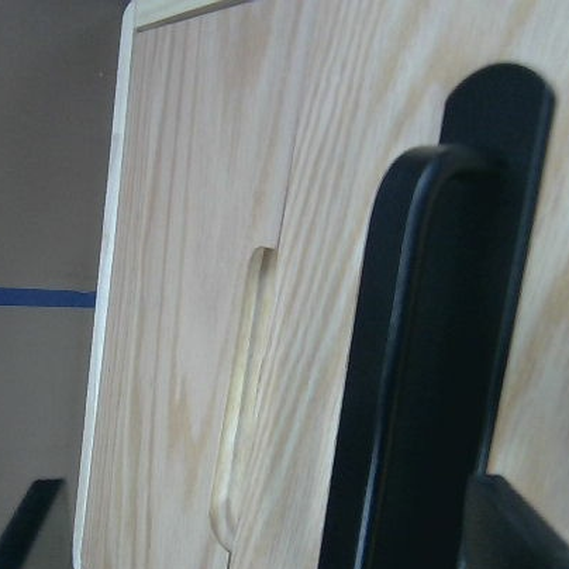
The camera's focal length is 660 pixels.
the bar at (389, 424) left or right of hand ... right
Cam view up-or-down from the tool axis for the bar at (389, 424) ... up
